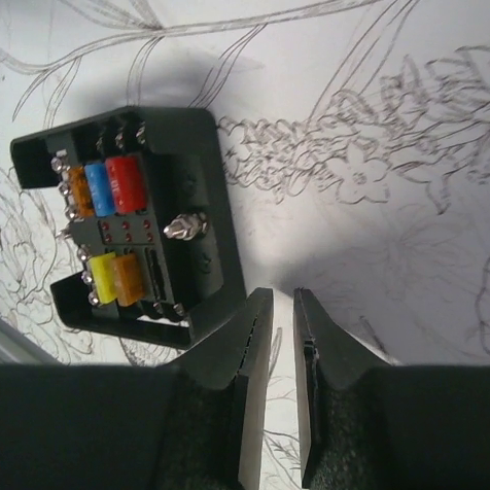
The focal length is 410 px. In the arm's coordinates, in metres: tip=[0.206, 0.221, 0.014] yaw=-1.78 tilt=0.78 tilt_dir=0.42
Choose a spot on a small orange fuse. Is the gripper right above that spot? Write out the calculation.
Small orange fuse: at (128, 278)
Going straight down, the gripper lands at: (286, 290)
Gap right in the picture: about -0.053 m
Gap up in the picture: about 0.005 m
Picture right, in the arm's axes = (cos(yaw), sin(yaw)) = (cos(-1.78), sin(-1.78)) = (-0.208, -0.978)
Picture up, in the arm's axes = (-sin(yaw), cos(yaw)) = (0.978, -0.208)
Move = gap right * picture right + gap up * picture up = -0.053 * (-0.208, -0.978) + 0.005 * (0.978, -0.208) = (0.016, 0.051) m
Target = tip + move = (0.206, 0.221) + (0.016, 0.051) = (0.222, 0.272) m
Length of the move = sqrt(0.016^2 + 0.051^2) = 0.053 m
Lined up (within 0.02 m)? 0.053 >= 0.02, so no
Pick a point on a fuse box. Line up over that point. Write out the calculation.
Fuse box: at (135, 170)
Going straight down, the gripper lands at: (286, 290)
Gap right in the picture: about -0.045 m
Gap up in the picture: about 0.047 m
Picture right, in the arm's axes = (cos(yaw), sin(yaw)) = (cos(-1.78), sin(-1.78)) = (-0.208, -0.978)
Picture up, in the arm's axes = (-sin(yaw), cos(yaw)) = (0.978, -0.208)
Move = gap right * picture right + gap up * picture up = -0.045 * (-0.208, -0.978) + 0.047 * (0.978, -0.208) = (0.055, 0.034) m
Target = tip + move = (0.206, 0.221) + (0.055, 0.034) = (0.261, 0.255) m
Length of the move = sqrt(0.055^2 + 0.034^2) = 0.065 m
Already lined up (within 0.02 m)? 0.065 >= 0.02, so no
